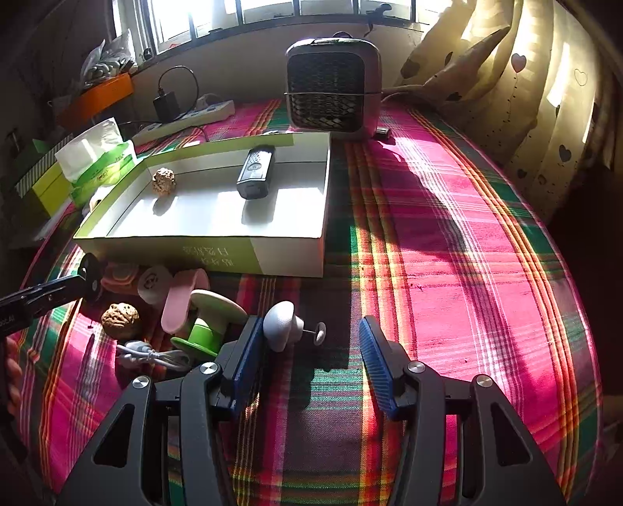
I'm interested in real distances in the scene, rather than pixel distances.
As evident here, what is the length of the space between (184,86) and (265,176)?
567 mm

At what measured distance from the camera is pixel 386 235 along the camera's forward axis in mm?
167

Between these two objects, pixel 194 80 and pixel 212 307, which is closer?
pixel 212 307

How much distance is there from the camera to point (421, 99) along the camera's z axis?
385 mm

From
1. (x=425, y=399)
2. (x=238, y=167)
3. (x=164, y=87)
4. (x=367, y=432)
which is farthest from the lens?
(x=164, y=87)

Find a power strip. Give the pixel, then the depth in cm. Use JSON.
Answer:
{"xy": [187, 117], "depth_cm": 38.3}

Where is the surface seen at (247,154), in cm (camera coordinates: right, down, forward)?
(-6.6, -11.4, 23.2)

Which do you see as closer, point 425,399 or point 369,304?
point 425,399

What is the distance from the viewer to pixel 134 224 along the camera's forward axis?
200 mm

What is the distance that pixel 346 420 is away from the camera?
95 mm

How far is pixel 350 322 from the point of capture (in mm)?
129

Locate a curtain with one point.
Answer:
(526, 97)

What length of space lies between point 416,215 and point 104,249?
0.867 ft

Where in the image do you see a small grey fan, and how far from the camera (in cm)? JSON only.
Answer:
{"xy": [333, 86], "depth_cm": 21.1}

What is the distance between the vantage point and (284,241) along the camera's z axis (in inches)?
4.79

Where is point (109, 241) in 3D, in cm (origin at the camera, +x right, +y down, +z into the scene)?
(-15.7, -1.5, 14.0)

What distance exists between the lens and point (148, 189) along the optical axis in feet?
0.798

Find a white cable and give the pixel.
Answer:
(148, 356)

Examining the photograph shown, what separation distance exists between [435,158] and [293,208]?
0.624 ft

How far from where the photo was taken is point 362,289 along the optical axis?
0.141 meters

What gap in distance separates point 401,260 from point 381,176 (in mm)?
104
